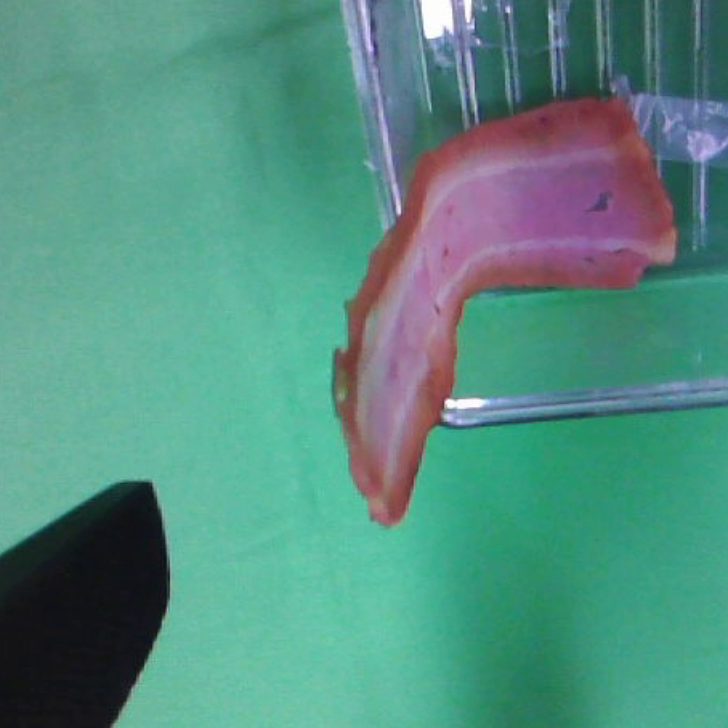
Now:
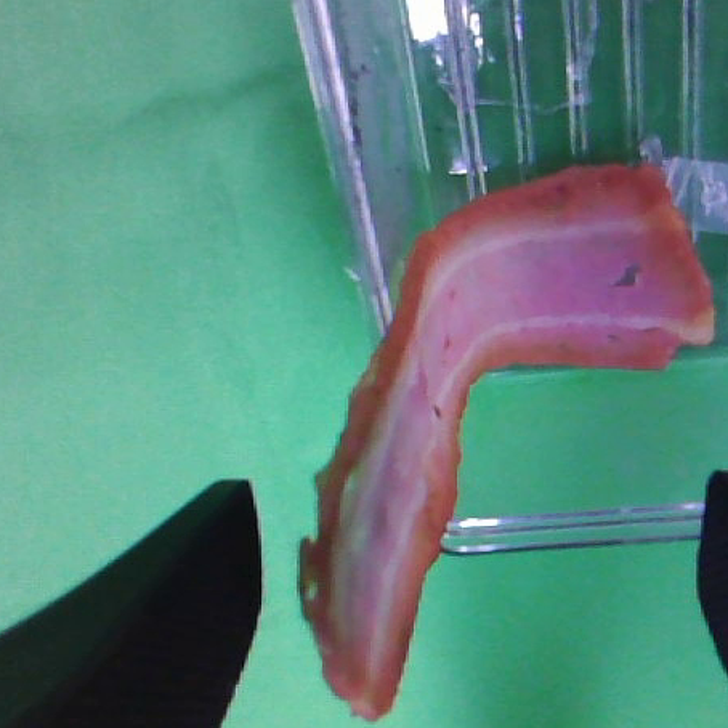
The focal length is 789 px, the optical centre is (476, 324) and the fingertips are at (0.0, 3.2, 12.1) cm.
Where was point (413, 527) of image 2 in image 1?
[418, 390]
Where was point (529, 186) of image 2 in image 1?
[517, 118]
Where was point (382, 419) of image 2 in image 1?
[395, 283]
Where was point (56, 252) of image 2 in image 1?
[105, 180]
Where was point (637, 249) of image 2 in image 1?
[608, 176]
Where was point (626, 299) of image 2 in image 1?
[599, 222]
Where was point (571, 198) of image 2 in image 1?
[552, 128]
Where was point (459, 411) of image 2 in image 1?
[455, 317]
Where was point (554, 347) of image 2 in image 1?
[537, 268]
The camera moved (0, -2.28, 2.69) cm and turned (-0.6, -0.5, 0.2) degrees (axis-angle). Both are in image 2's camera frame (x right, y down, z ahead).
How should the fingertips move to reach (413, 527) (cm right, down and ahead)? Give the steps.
Match in image 1: (418, 390)
Lens distortion: small
Corrected for the turn = (418, 390) rotated by (0.6, 0.5, -0.2) degrees = (425, 382)
Shift in y = 382 - 527 = -145 px
Pixels from centre = 382 - 324 = 58 px
Depth = (focal length * move down - pixels from centre * move ahead) / shift = (789 * (-2.28) - 58 * 2.69) / (-145) = (-1798.92 - 156.02) / (-145) = -1954.94 / (-145) = 13.5 cm
Right of the camera = (x - centre x) * depth / focal length = (413 - 476) * 13.5 / 789 = -1.1 cm
Down from the camera = (y - centre y) * depth / focal length = (527 - 324) * 13.5 / 789 = 3.5 cm
Offset = (right, down, depth) - fingertips = (-1.1, 3.5, 13.5) - (0.0, 3.2, 12.1) = (-1.1, 0.3, 1.4) cm
Between the fingers? maybe
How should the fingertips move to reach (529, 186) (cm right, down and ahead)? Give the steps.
Match in image 1: (517, 118)
Lens distortion: small
Corrected for the turn = (517, 118) rotated by (0.6, 0.5, -0.2) degrees = (523, 109)
Shift in y = 109 - 186 = -77 px
Pixels from centre = 109 - 324 = -215 px
Depth = (focal length * move down - pixels from centre * move ahead) / shift = (789 * (-2.28) - (-215) * 2.69) / (-77) = (-1798.92 - (-578.35)) / (-77) = -1220.57 / (-77) = 15.9 cm
Right of the camera = (x - centre x) * depth / focal length = (529 - 476) * 15.9 / 789 = 1.1 cm
Down from the camera = (y - centre y) * depth / focal length = (186 - 324) * 15.9 / 789 = -2.8 cm
Offset = (right, down, depth) - fingertips = (1.1, -2.8, 15.9) - (0.0, 3.2, 12.1) = (1.1, -6.0, 3.8) cm
Between the fingers? no
